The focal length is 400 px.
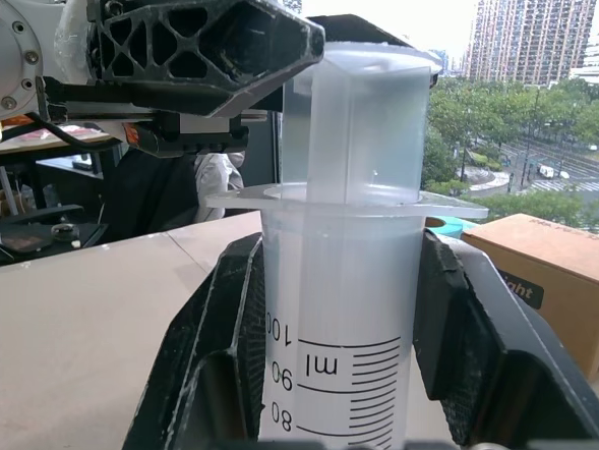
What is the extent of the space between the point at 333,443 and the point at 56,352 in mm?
355

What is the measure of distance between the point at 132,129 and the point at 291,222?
3.17 inches

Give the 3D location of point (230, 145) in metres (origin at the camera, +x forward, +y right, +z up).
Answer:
(0.144, -0.025, 0.029)

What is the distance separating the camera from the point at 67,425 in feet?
0.908

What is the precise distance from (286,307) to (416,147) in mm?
42

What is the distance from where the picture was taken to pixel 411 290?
82 millimetres

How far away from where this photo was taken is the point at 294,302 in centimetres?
8.1

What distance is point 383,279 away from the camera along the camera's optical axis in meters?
0.077

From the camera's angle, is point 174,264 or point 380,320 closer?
point 380,320

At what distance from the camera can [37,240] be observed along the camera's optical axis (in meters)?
0.810

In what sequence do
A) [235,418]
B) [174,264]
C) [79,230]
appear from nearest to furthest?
1. [235,418]
2. [174,264]
3. [79,230]

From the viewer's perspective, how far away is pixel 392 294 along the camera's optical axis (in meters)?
0.079

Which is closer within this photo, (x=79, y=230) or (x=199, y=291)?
(x=199, y=291)

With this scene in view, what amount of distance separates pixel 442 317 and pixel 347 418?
0.104ft

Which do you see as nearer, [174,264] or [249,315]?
[249,315]

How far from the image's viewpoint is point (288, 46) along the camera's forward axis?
70mm

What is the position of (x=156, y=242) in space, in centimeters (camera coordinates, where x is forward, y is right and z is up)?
(59.6, -21.5, -2.7)

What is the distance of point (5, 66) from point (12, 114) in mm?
21

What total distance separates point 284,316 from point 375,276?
0.020 metres

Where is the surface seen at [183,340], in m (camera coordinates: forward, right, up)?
(0.063, -0.018, -0.018)

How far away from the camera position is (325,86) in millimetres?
72

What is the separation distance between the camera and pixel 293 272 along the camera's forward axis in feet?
0.263

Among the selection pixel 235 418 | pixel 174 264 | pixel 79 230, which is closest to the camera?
pixel 235 418
